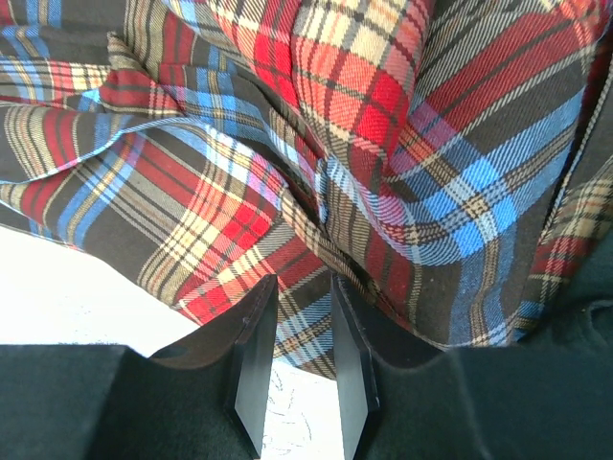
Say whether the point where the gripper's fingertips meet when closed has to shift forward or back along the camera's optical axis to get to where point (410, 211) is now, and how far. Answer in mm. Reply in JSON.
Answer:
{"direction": "back", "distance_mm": 26}

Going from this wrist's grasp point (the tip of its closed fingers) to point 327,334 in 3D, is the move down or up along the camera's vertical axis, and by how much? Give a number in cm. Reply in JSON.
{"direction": "down", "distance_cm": 2.6}

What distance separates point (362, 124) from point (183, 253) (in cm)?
12.2

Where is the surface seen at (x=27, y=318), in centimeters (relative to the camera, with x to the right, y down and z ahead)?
(-25.9, 7.8, 34.4)

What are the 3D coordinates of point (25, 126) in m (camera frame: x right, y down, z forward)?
(-0.154, -0.059, 0.203)

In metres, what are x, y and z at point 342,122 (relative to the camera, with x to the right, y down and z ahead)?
(0.010, -0.033, 0.110)

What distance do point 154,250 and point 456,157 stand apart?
0.502 feet

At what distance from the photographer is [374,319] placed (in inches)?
3.80

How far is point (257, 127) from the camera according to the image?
7.31 inches

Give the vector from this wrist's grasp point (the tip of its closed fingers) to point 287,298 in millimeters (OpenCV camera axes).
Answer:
(-7, 10, 25)

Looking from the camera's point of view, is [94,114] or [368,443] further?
[94,114]

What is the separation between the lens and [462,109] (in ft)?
0.351

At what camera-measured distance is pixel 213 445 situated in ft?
0.202

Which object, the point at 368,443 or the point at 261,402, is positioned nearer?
the point at 368,443

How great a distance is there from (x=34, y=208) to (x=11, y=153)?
1.24 inches

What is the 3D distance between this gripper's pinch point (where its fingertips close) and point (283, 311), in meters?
0.032

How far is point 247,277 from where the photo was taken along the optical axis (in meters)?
0.181

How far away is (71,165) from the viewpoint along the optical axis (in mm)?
198

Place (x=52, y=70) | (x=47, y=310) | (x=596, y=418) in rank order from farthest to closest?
(x=47, y=310)
(x=52, y=70)
(x=596, y=418)

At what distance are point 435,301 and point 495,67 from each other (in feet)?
0.257

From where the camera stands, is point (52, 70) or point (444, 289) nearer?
point (444, 289)

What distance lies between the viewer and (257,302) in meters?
0.110

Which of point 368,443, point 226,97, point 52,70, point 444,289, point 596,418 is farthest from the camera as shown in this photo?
point 52,70

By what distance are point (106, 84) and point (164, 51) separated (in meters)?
0.038

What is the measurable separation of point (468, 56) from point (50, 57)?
23.0 cm

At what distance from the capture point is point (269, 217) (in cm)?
17.8

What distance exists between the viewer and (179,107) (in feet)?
0.664
